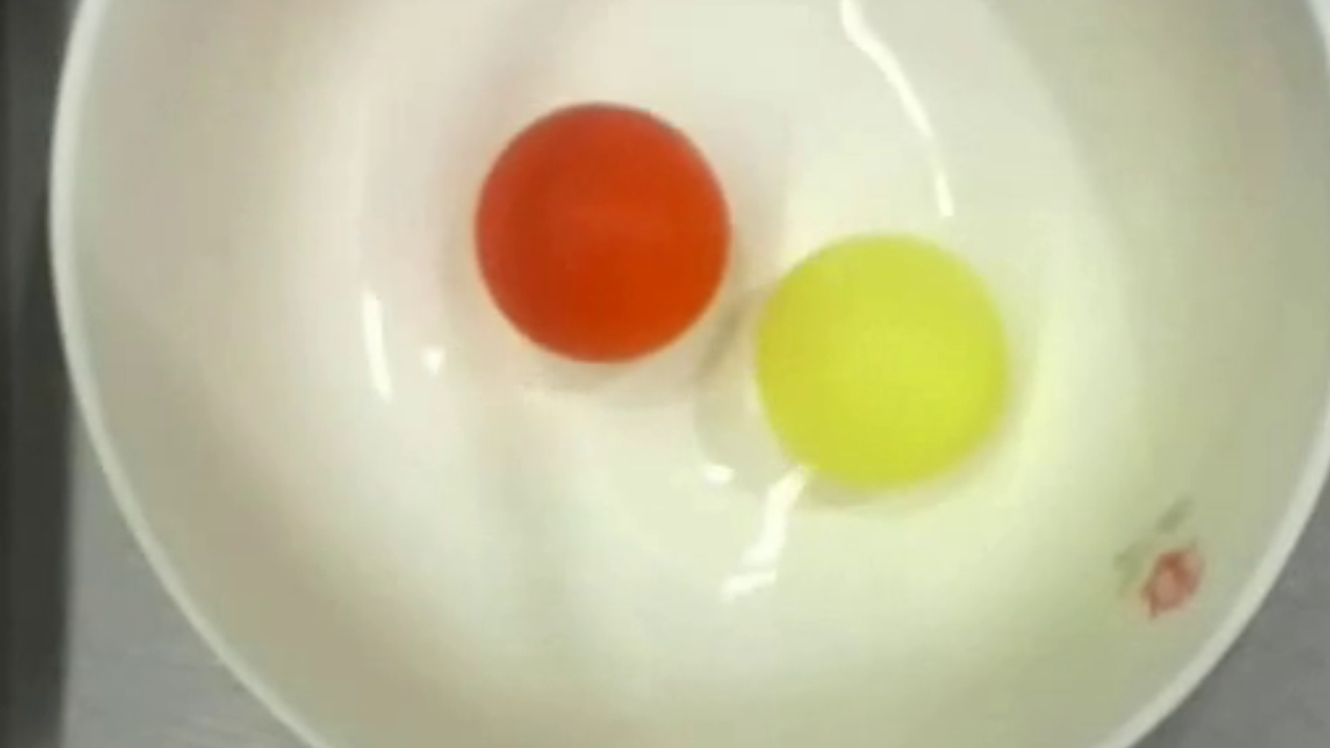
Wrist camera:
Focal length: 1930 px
If the yellow ball at x=880, y=359 is tapped gently on its left side as the camera sees it, so it shifts a bit, are the orange-red ball at x=599, y=233 and the yellow ball at x=880, y=359 further apart or closer together afterwards? Return JSON.
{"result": "further apart"}
Scrolling through this picture from its lower end, which of the orange-red ball at x=599, y=233 or the yellow ball at x=880, y=359 do you come across first? Return JSON.
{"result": "the yellow ball"}
If the yellow ball at x=880, y=359 were pushed straight away from the orange-red ball at x=599, y=233, which way would it move from the camera's view, right or left? Return JSON.
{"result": "right"}
Printing this photo line by line beginning at the top, would the yellow ball at x=880, y=359 start printing earlier than the orange-red ball at x=599, y=233? Return JSON.
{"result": "no"}
